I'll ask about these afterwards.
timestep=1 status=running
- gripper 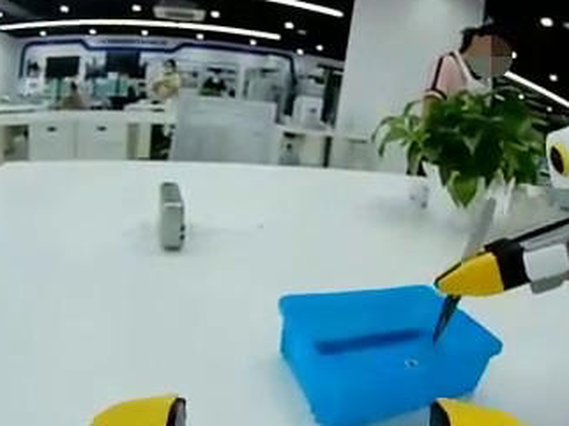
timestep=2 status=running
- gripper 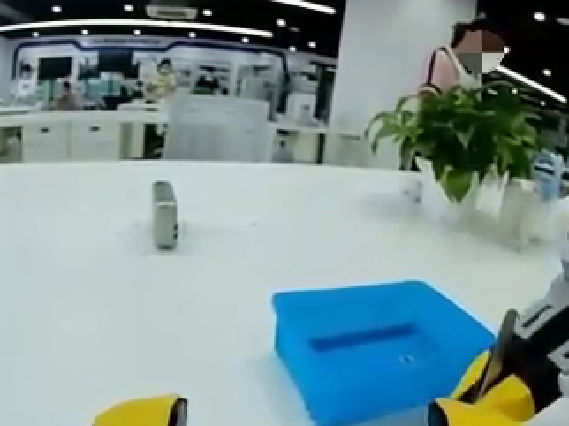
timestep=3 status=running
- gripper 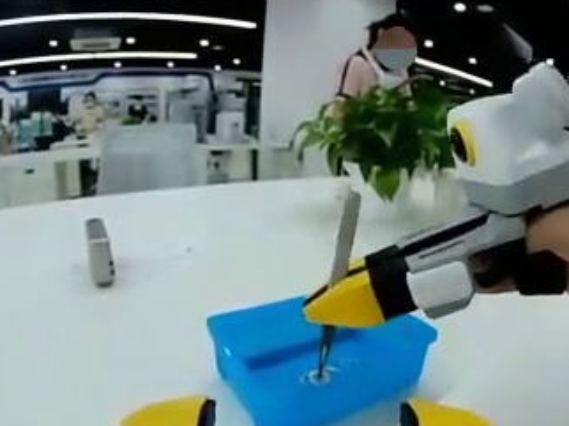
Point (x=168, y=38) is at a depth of 4.58 meters.
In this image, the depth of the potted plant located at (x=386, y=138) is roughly 0.69 meters.
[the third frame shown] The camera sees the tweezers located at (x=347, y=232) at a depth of 0.21 meters.
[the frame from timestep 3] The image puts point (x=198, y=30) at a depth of 4.67 meters.
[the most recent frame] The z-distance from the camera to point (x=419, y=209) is 0.95 meters.
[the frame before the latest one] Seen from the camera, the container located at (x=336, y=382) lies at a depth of 0.22 meters.
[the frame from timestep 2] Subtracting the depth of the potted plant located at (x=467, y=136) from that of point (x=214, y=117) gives 1.05 meters.
